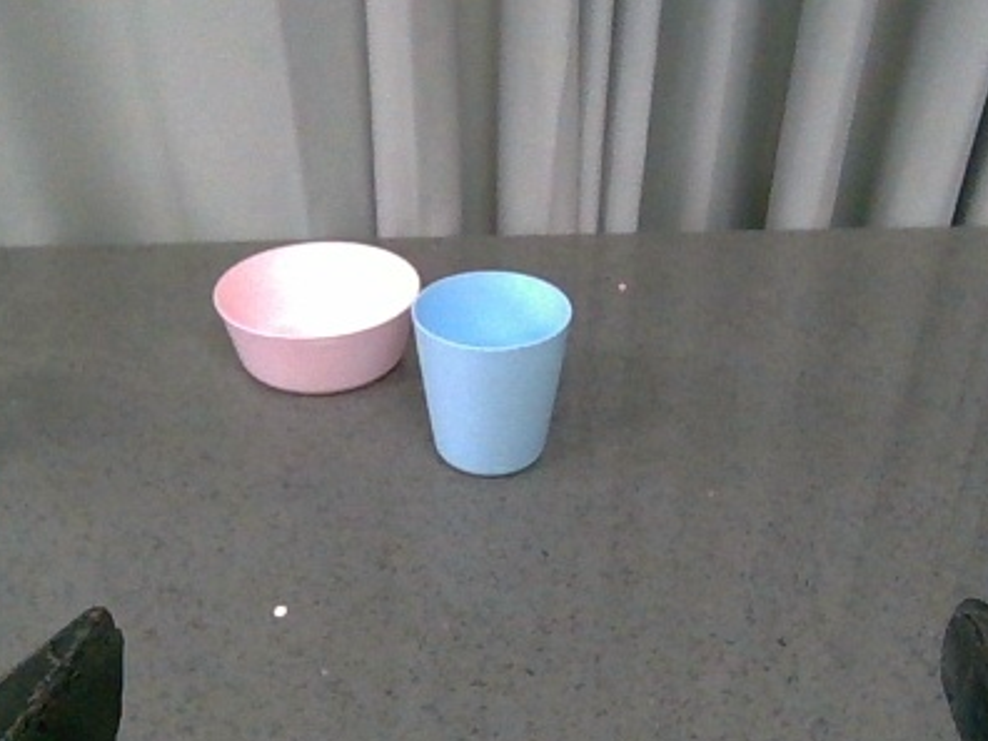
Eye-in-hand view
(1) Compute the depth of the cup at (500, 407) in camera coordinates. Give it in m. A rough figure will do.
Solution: 0.47 meters.
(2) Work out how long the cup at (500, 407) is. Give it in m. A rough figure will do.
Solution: 0.10 meters.
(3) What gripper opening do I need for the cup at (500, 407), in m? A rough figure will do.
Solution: 0.07 meters.
